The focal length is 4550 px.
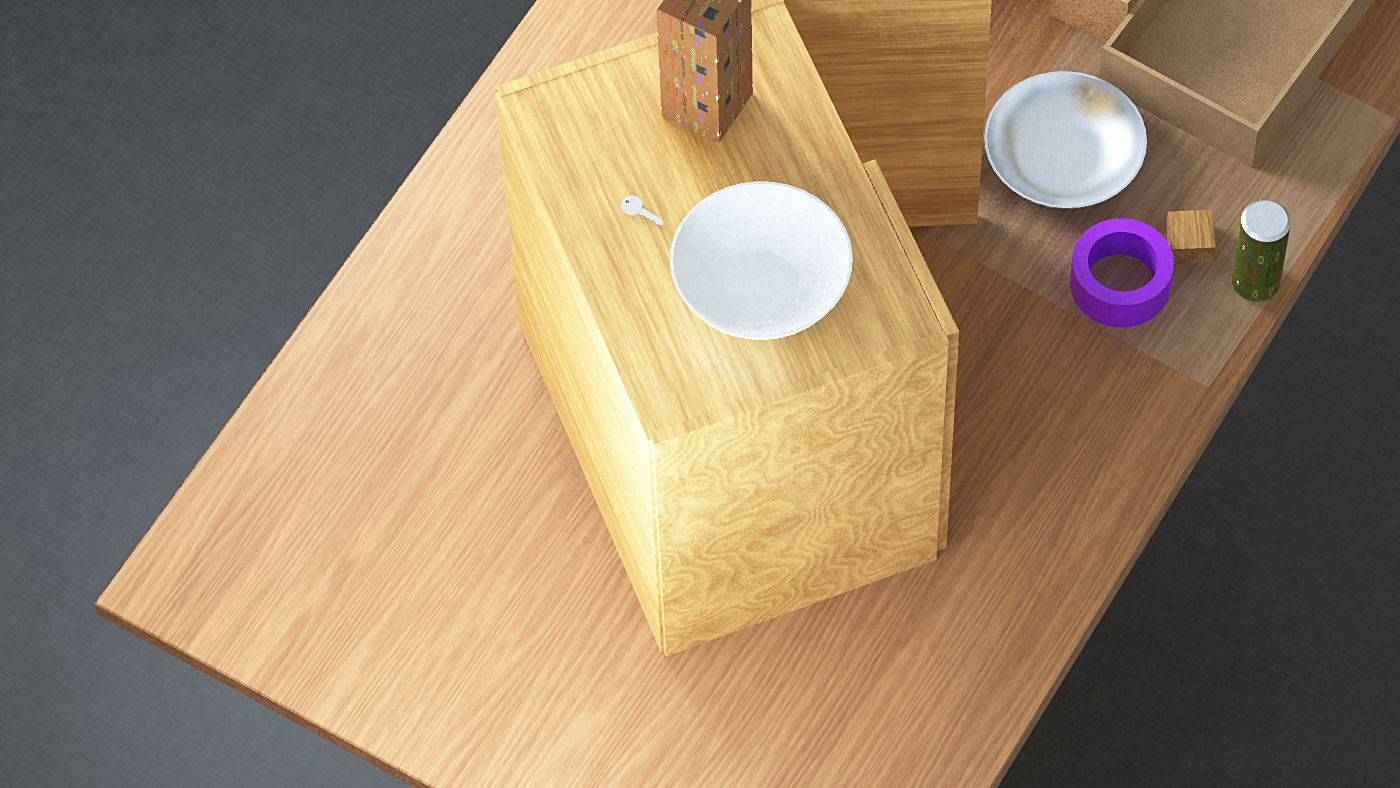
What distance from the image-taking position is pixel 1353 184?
5040 millimetres

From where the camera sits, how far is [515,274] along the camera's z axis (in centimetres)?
487.3

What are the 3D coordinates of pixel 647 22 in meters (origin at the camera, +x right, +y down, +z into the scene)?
(-0.060, -0.422, 5.165)

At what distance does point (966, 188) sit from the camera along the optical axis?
4956 mm

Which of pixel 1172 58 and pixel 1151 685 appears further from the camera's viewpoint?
pixel 1151 685

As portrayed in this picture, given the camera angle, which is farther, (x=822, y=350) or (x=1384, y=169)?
(x=1384, y=169)

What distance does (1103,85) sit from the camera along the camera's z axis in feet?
16.62

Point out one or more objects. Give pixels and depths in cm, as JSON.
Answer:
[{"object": "box", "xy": [705, 62], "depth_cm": 442.1}]

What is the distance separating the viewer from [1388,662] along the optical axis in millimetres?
5653

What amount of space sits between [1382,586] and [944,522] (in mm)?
1115

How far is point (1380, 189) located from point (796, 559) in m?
1.59

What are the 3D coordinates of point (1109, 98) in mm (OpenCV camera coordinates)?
(456, -329, 5067)

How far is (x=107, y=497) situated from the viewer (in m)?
5.80

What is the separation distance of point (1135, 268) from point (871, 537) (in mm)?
498

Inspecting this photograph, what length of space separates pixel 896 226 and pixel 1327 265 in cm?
158.1

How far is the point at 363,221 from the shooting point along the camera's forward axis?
5999mm

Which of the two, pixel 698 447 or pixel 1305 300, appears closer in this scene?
pixel 698 447

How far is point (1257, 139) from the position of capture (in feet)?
16.43
